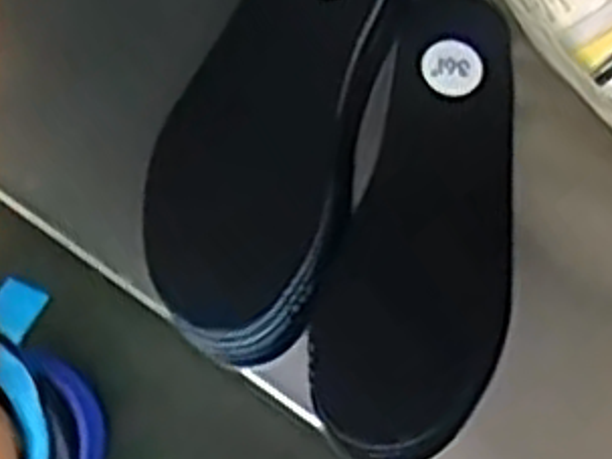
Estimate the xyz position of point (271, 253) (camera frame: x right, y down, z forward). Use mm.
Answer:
(-14, 10, 509)

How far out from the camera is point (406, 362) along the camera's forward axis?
511 mm

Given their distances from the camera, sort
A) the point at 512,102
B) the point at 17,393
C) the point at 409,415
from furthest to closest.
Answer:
the point at 512,102 → the point at 409,415 → the point at 17,393

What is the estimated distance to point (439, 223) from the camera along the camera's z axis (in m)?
0.53

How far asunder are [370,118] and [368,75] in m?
0.02

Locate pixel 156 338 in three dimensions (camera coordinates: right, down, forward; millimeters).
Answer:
(-62, 45, 506)

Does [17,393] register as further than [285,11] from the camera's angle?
No

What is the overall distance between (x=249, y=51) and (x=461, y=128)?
100 millimetres

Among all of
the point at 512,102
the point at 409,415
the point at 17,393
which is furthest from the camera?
the point at 512,102

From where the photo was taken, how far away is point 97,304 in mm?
503

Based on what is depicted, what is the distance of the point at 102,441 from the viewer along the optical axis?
49.1 cm

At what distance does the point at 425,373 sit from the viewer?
510 mm

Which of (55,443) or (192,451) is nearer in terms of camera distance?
(55,443)

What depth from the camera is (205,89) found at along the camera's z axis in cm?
52.5

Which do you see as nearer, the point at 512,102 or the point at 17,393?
the point at 17,393

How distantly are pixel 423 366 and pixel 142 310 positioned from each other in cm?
11.9

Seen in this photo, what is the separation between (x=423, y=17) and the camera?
561mm

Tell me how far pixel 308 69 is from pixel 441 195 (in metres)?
0.08

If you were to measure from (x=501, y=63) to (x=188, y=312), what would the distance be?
0.19 m

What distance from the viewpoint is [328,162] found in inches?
20.78

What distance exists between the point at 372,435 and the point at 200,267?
98mm

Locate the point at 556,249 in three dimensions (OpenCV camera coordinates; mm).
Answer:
(121, 10, 600)

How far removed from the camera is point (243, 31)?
538mm
